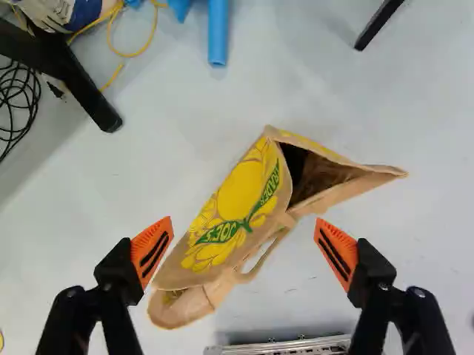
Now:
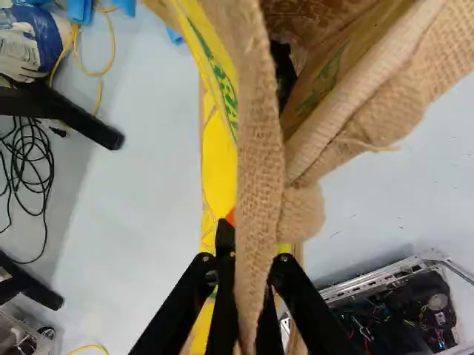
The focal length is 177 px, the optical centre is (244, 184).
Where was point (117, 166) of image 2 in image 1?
[102, 148]
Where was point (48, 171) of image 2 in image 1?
[25, 123]
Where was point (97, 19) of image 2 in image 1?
[145, 8]
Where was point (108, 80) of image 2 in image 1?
[130, 66]
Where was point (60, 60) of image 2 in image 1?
[90, 26]
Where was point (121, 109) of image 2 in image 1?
[132, 97]
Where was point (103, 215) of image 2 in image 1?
[63, 191]
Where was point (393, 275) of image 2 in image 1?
[330, 348]
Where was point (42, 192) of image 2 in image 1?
[7, 141]
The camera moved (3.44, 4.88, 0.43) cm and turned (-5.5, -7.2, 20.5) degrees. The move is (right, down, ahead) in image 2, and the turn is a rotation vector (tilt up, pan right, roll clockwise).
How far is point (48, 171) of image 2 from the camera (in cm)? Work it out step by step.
Match in image 1: (25, 123)
Lens distortion: too large to triangulate
Depth by eye ≈ 69.0 cm
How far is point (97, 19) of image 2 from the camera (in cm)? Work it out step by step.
Match in image 1: (145, 8)
Lens distortion: too large to triangulate
Depth by eye ≈ 54.9 cm
